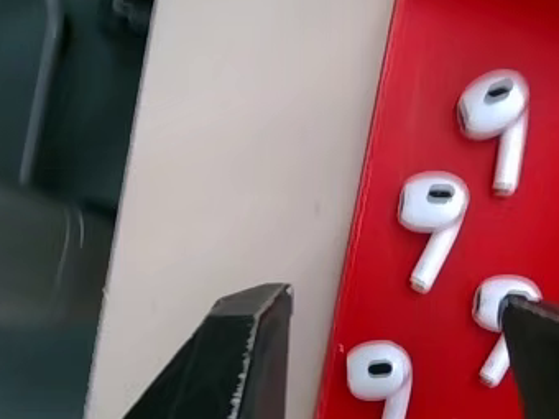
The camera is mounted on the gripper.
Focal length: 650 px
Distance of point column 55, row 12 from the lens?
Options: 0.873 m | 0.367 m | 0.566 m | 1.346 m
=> 0.873 m
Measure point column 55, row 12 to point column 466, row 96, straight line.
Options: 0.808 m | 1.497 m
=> 0.808 m
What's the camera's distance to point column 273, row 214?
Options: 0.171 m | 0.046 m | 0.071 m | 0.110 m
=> 0.171 m
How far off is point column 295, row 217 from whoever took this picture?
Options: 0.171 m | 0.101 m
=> 0.171 m
